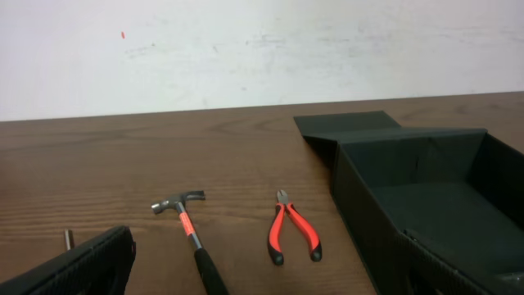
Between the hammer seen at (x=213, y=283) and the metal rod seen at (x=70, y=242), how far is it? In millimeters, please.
Approx. 181 millimetres
